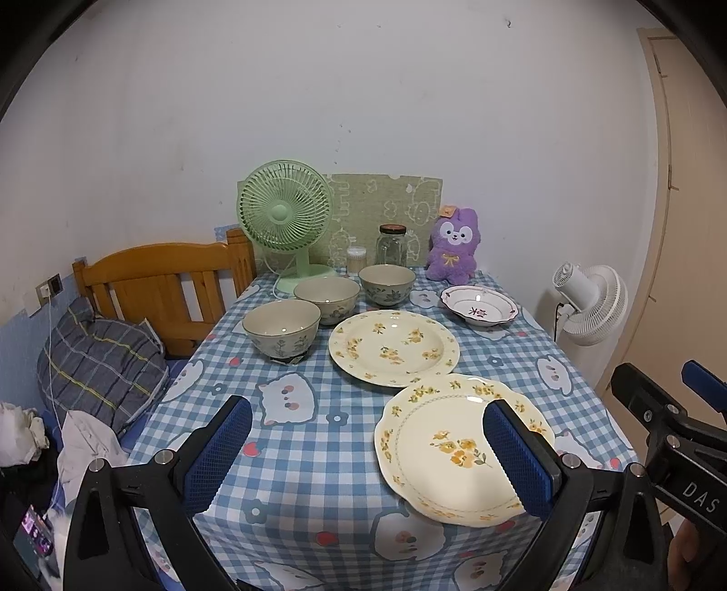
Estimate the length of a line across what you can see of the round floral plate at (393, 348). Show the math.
Actual size ≈ 20.3 cm
Edge pixels: (329, 348), (459, 348)
Size in pixels = 459 − 329 = 130 px
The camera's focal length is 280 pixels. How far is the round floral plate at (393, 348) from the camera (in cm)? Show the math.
Depth = focal length × actual size / size in pixels = 280 × 20.3 / 130 = 43.7 cm
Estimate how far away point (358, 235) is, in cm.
78.5
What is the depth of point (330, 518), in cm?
22.0
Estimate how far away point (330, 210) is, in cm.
56.3
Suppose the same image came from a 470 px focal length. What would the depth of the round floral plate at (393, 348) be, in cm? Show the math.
Depth = focal length × actual size / size in pixels = 470 × 20.3 / 130 = 73.4 cm
